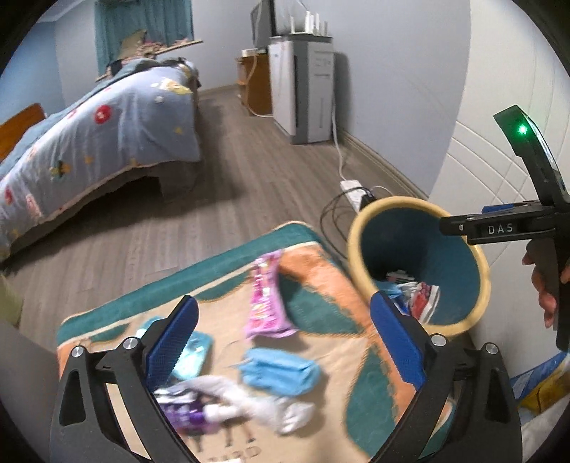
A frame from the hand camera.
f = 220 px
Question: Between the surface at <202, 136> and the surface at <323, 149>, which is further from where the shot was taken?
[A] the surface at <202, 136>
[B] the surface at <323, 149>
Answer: A

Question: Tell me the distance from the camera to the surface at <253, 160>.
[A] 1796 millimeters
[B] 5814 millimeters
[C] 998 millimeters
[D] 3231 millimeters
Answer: C

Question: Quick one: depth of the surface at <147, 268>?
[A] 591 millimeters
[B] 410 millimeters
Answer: A

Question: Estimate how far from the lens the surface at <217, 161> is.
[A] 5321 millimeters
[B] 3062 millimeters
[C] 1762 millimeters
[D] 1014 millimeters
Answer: D

